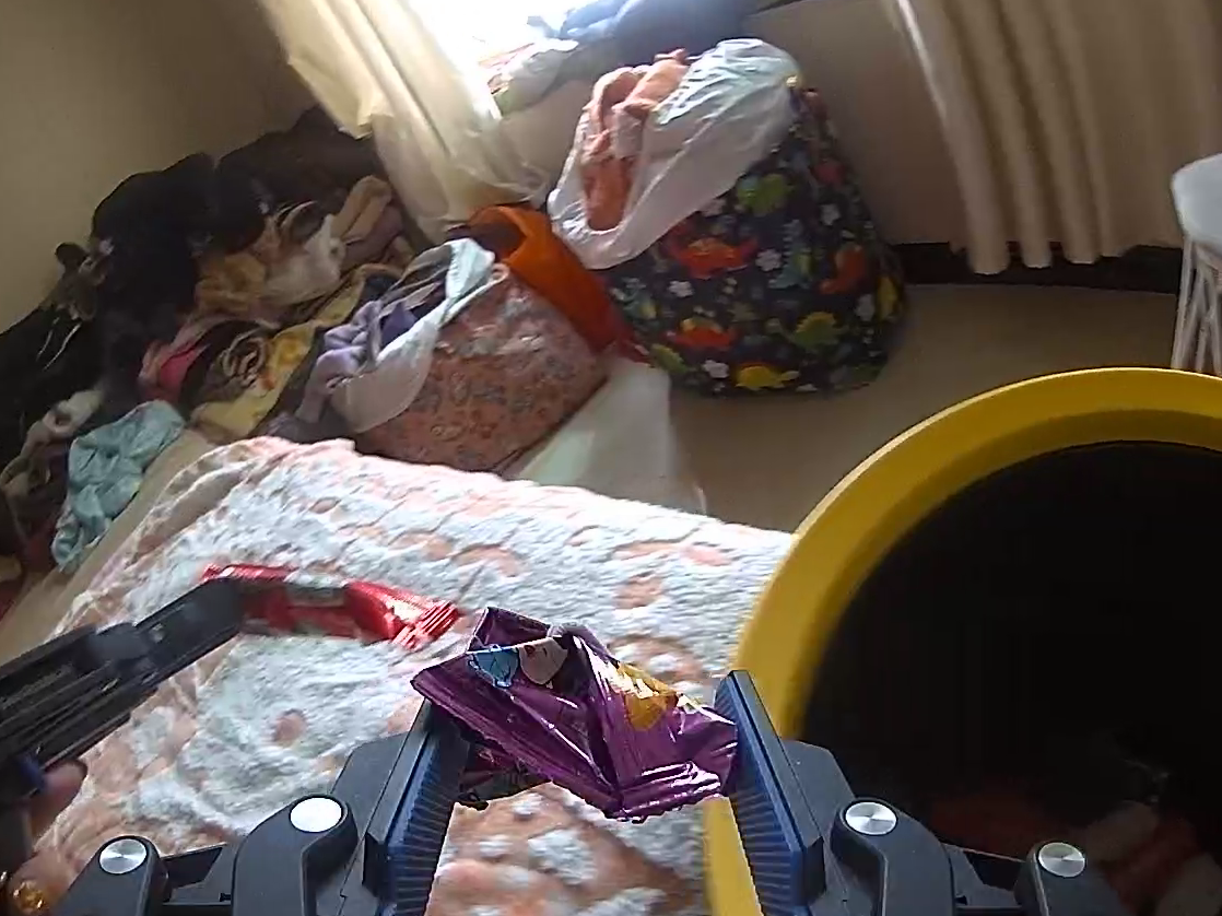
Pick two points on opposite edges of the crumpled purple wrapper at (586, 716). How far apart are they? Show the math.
Real span ≈ 5.0 cm
Edge pixels: (427, 699), (737, 734)
Span in pixels = √((737 - 427)² + (734 - 699)²) = 312 px
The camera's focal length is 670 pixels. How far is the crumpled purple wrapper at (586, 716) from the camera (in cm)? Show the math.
Depth = focal length · real span / span in pixels = 670 · 5.0 / 312 = 10.7 cm
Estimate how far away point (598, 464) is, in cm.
131.4
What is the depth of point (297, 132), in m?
1.608
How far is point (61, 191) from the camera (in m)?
1.579
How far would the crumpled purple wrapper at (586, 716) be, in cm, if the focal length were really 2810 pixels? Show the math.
Depth = focal length · real span / span in pixels = 2810 · 5.0 / 312 = 45.0 cm
